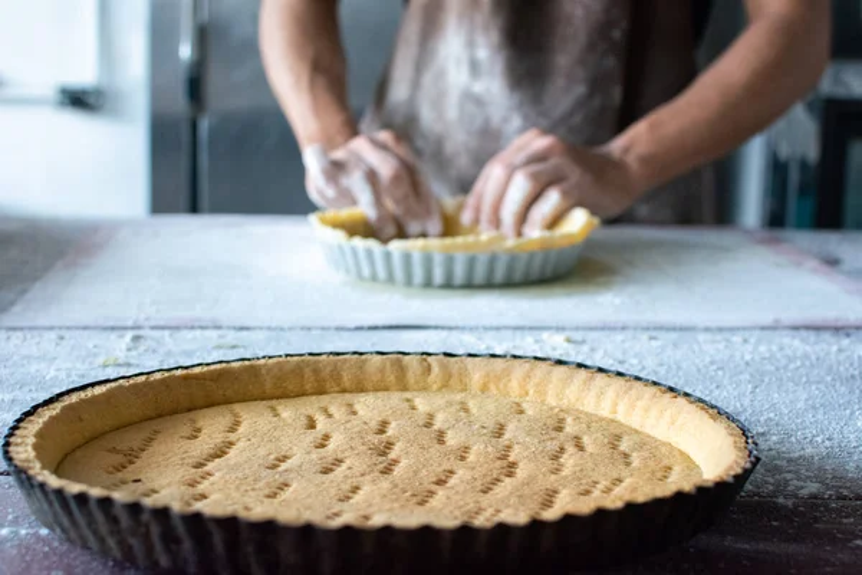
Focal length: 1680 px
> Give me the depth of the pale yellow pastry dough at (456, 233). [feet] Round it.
roughly 5 feet
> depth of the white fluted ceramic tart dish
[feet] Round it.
roughly 4 feet
